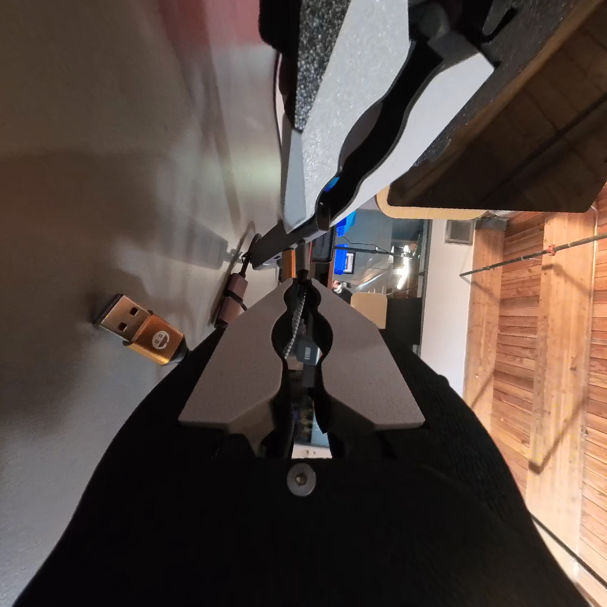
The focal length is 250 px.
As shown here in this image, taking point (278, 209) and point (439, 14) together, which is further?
point (278, 209)

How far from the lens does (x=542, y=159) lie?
1.414 ft

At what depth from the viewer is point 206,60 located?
0.436 ft

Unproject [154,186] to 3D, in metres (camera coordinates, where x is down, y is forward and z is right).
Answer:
(-0.048, 0.104, -0.061)

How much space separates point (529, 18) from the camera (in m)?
0.079

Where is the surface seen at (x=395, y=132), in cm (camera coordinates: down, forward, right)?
(-6.8, 10.2, 3.7)

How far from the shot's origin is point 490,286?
12.128 feet

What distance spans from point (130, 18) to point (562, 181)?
655 mm

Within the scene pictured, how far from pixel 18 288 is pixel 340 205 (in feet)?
0.391

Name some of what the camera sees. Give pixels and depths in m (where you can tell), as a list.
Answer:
- braided usb-c cable [295,315]
- grey connector [309,353]: 0.497 m
- hub [271,246]: 0.177 m
- rose-coloured connector [229,302]: 0.192 m

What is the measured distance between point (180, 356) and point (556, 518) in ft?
12.686

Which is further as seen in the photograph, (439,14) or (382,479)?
(439,14)

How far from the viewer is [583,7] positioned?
0.328 metres

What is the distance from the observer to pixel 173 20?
0.104m

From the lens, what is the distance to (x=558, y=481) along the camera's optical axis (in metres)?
2.400

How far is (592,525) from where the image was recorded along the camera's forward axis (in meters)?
2.254

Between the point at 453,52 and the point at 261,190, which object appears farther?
the point at 261,190

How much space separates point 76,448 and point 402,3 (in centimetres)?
15.9
